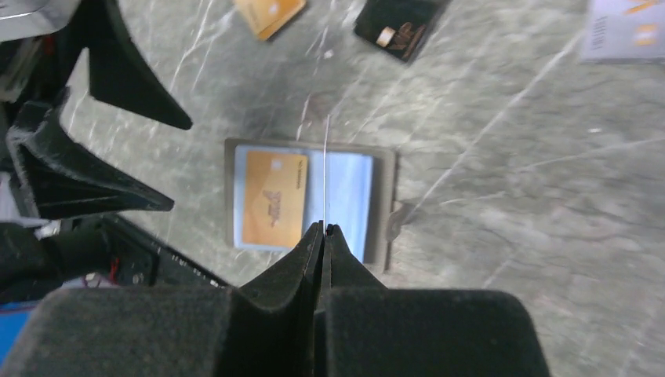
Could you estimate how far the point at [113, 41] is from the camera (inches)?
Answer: approx. 8.9 in
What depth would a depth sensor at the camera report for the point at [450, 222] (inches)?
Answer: approx. 10.3 in
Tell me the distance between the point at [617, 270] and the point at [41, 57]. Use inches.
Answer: approx. 14.7 in
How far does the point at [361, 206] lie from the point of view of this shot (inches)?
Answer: approx. 10.6 in
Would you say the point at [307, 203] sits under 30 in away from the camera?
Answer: yes
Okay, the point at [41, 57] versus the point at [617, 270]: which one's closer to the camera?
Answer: the point at [41, 57]
